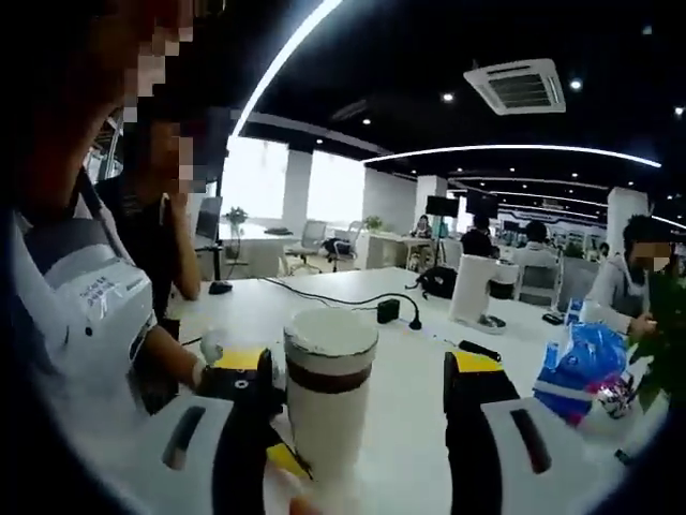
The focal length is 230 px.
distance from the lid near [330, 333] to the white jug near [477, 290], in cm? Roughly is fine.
Roughly 64 cm.
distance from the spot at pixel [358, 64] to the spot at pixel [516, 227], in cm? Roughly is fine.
Roughly 475 cm.
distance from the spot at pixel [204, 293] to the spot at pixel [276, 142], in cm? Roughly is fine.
Roughly 491 cm.
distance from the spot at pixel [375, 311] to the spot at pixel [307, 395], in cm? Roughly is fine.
Roughly 62 cm.
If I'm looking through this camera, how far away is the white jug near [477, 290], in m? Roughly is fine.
Roughly 0.63 m.
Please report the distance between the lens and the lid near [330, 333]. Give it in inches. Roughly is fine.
Roughly 5 in.
